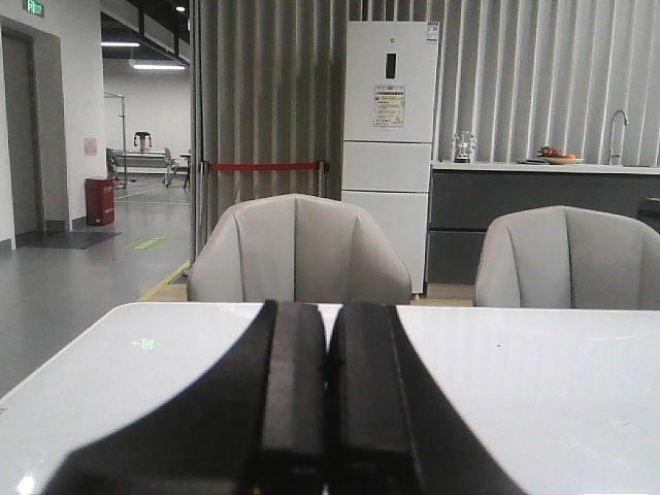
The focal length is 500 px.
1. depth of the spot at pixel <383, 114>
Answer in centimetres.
333.7 cm
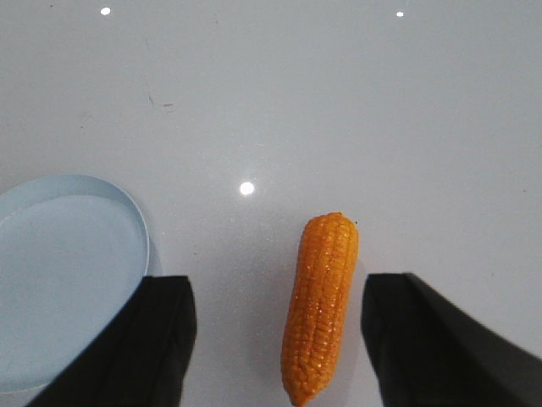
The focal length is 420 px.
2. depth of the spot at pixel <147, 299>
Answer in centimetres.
10.0 cm
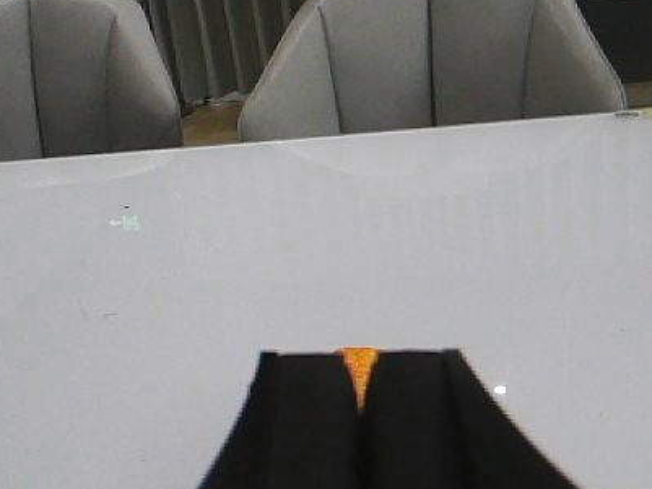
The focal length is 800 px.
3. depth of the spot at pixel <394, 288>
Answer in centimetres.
56.9 cm
